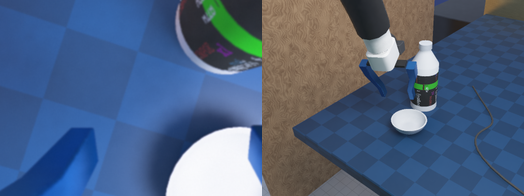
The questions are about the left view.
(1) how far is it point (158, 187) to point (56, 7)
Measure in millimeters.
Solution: Just about 129mm.
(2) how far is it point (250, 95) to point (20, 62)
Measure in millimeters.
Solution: Just about 146mm.
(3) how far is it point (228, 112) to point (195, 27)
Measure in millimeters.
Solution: Just about 69mm.
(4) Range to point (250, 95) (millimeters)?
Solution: 151mm from the camera.
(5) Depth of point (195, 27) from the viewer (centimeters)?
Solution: The camera is 11.0cm from point (195, 27).
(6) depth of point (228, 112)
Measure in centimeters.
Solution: The camera is 15.2cm from point (228, 112).
